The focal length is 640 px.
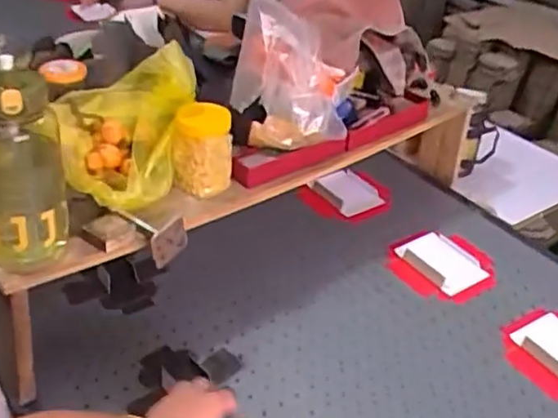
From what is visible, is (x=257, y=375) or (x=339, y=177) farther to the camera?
(x=339, y=177)

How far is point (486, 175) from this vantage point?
4.391ft

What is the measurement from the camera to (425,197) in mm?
1280

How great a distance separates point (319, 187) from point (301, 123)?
0.284 m

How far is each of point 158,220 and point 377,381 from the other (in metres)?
0.360

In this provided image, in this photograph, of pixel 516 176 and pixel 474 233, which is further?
pixel 516 176

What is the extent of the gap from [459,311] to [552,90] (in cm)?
195.6

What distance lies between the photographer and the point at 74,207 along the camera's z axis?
0.844 metres

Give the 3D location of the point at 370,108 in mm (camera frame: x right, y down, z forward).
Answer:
(152, -167, 1071)

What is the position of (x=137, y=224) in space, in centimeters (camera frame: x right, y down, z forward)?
(-17.5, 1.9, 79.2)

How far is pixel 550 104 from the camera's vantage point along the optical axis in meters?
2.670

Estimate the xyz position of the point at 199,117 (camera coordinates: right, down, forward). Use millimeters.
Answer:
(-104, -120, 843)

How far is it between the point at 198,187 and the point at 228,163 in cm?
5.7

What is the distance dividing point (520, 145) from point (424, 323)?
55.6cm

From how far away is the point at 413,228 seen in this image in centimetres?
113.4

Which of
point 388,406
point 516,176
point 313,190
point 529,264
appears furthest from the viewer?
point 516,176

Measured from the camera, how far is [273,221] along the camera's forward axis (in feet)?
3.636

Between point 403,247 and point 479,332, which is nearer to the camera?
point 479,332

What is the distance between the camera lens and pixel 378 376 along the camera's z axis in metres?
0.858

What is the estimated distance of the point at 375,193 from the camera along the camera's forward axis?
124.0 cm

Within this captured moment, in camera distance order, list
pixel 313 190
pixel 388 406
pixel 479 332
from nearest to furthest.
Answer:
pixel 388 406, pixel 479 332, pixel 313 190

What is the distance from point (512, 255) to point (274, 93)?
47.1 centimetres

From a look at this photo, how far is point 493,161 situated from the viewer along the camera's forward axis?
1.326m
